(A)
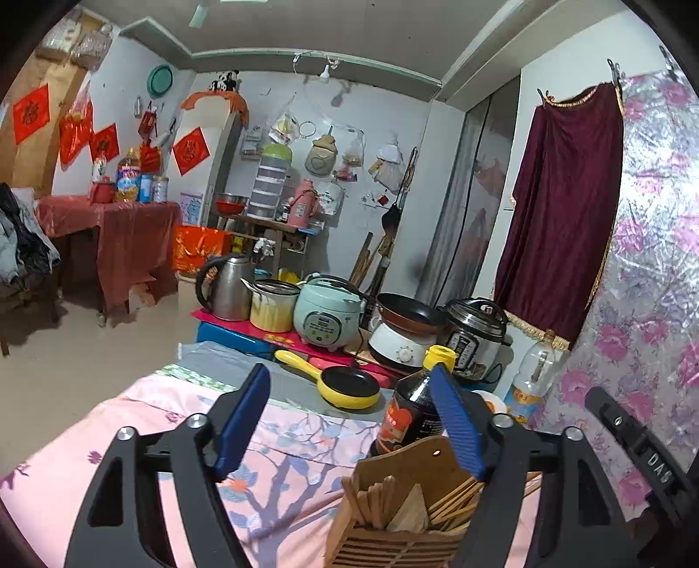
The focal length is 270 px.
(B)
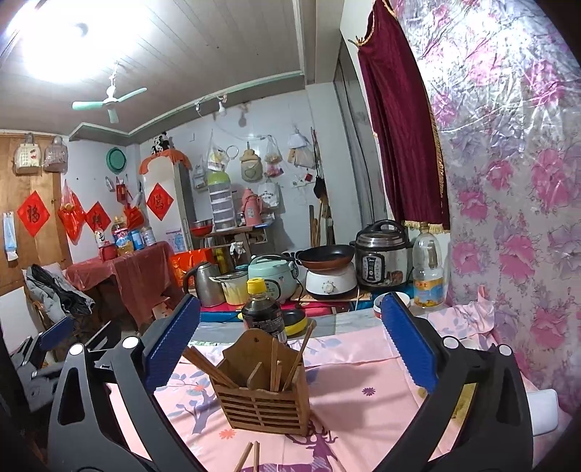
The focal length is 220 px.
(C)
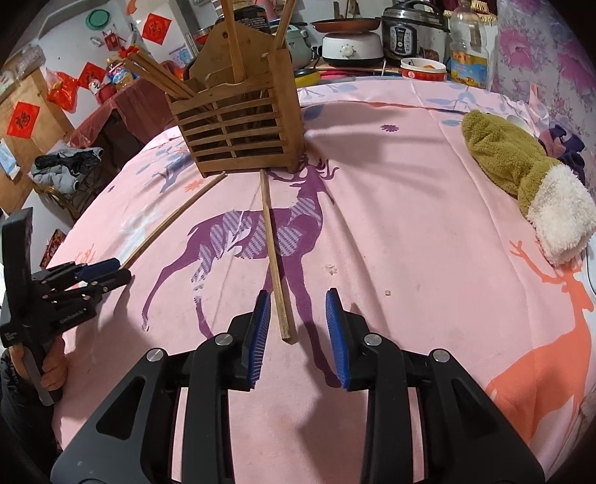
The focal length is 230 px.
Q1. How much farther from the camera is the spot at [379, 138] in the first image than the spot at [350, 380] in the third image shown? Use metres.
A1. 2.00 m.

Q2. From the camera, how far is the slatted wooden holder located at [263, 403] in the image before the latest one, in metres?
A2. Approximately 0.27 m.

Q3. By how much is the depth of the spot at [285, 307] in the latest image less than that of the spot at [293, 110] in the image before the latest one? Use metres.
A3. 2.16 m.

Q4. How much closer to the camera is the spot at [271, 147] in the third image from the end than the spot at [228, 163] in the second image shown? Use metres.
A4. 0.72 m.

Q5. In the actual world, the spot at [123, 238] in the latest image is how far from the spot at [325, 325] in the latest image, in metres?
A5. Approximately 0.29 m.

